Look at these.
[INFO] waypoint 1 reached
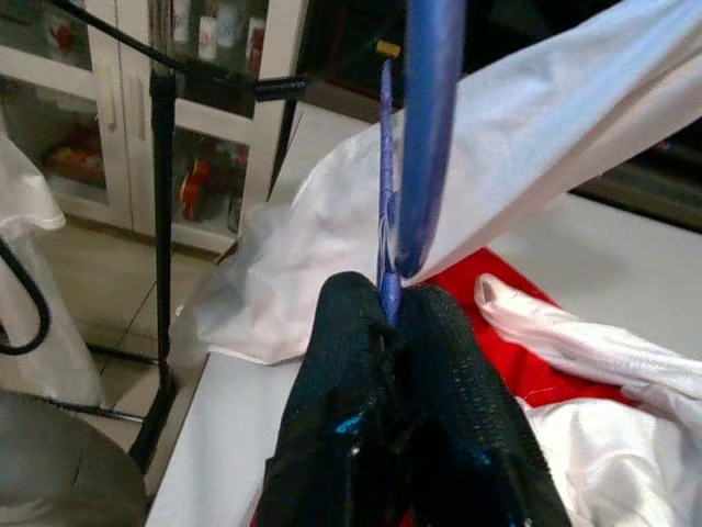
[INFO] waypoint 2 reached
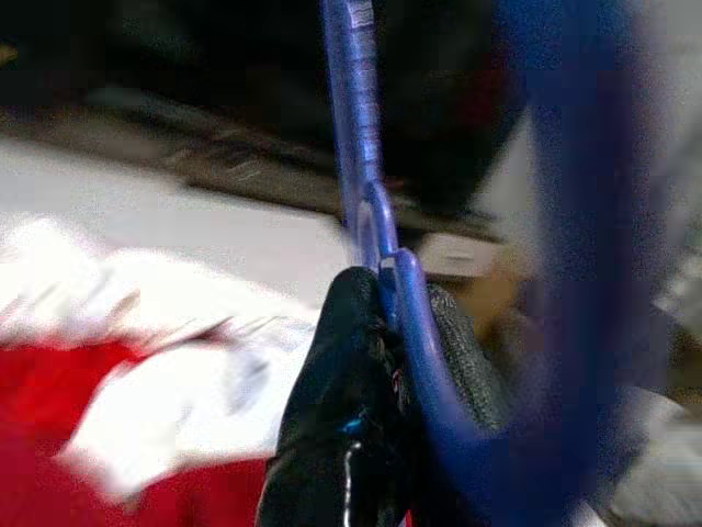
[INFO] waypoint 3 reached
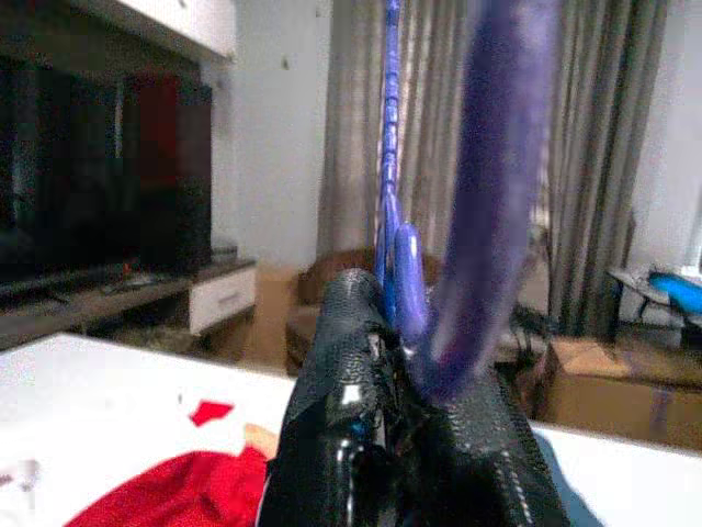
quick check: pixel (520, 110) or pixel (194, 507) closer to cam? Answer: pixel (520, 110)
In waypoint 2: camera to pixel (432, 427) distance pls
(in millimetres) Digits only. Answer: 69
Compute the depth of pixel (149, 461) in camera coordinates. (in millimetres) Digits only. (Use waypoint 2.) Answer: 251
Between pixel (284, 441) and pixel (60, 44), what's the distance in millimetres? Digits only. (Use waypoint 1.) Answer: 1231
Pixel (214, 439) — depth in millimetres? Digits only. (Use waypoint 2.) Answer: 266
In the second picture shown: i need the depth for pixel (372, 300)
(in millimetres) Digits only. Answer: 80
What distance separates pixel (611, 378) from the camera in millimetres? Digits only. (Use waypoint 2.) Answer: 70
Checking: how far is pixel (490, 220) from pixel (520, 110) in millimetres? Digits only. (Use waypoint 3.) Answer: 18
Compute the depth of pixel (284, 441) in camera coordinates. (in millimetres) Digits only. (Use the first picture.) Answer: 62
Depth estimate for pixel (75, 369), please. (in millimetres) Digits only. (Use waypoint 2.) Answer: 304
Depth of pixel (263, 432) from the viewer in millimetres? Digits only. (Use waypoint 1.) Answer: 257
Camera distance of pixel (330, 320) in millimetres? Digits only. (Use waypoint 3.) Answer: 78
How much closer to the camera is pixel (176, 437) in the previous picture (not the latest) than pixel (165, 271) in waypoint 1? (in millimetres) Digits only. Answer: 380
